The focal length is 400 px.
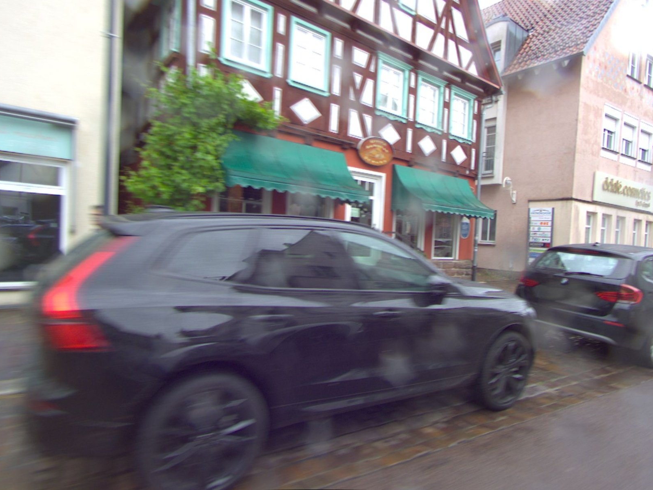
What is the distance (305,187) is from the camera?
24.8 feet

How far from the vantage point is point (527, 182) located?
585 inches

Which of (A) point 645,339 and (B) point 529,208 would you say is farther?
(B) point 529,208

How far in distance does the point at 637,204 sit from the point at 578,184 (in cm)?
457

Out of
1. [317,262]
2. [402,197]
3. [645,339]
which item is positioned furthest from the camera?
[402,197]

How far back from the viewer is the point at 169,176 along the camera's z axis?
6.62 metres

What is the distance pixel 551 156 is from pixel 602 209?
3.08m

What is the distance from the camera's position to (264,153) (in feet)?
25.4

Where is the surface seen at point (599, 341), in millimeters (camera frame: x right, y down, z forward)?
(4221, 1437, 6295)

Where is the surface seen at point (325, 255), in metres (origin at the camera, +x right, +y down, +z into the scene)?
(-0.01, 0.07, 2.92)

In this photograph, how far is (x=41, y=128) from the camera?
21.0 feet

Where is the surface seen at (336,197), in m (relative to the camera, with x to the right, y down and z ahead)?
(0.22, -1.05, 9.33)

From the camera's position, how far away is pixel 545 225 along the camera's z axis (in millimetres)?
13987

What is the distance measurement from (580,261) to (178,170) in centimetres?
630

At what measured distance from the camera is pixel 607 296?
5265 mm

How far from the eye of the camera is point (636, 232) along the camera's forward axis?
16876mm

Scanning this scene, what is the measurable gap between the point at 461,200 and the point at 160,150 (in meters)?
7.82

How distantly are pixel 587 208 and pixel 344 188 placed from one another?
1005 centimetres

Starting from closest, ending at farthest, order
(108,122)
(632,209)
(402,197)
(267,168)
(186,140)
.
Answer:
(108,122)
(186,140)
(267,168)
(402,197)
(632,209)

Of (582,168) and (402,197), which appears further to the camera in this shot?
(582,168)

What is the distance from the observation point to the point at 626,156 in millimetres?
15961

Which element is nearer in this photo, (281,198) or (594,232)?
(281,198)

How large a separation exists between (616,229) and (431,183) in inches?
395
